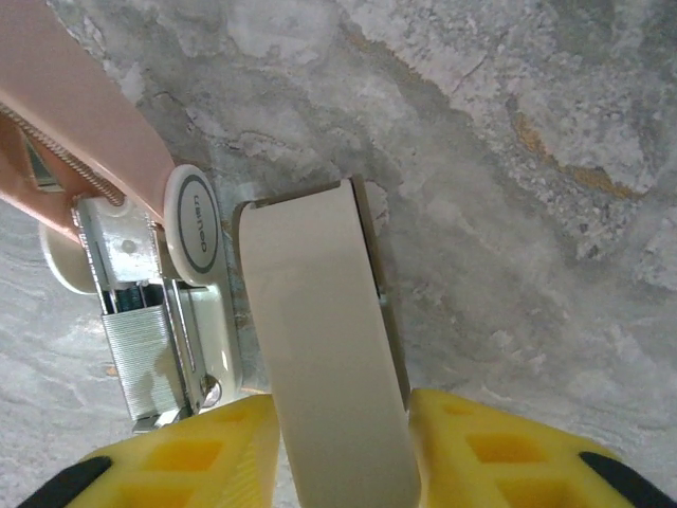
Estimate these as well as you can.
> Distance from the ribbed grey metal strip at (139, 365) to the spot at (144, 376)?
roughly 3 millimeters
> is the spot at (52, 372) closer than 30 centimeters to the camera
yes
